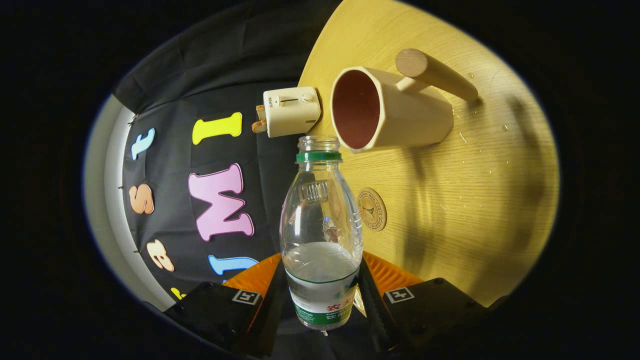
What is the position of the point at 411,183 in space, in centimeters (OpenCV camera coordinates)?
(11.6, -0.5, 19.8)

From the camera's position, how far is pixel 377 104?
14.3 centimetres

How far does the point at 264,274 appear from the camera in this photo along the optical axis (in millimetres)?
98

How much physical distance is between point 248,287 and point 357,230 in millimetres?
87

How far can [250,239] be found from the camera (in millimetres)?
634

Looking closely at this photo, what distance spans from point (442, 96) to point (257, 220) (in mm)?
731

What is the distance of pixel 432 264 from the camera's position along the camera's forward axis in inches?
6.55

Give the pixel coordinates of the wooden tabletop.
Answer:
[475, 200]

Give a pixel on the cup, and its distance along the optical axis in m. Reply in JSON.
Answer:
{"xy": [390, 107], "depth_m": 0.083}

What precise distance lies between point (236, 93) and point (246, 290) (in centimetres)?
103.2

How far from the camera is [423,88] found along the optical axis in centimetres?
7.1

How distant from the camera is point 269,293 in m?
0.076

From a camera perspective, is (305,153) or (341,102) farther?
(341,102)

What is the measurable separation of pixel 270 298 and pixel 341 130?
164mm

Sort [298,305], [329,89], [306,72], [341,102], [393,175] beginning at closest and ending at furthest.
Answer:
1. [298,305]
2. [341,102]
3. [393,175]
4. [329,89]
5. [306,72]

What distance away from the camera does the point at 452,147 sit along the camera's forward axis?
0.414 ft

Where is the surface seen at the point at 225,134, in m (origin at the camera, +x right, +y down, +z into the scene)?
(-0.485, -0.292, 0.655)

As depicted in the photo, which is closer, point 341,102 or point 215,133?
point 341,102

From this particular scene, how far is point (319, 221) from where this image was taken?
9.9 centimetres

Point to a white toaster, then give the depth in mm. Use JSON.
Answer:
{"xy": [291, 110], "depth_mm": 387}

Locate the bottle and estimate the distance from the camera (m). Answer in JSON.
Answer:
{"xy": [321, 235], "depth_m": 0.099}
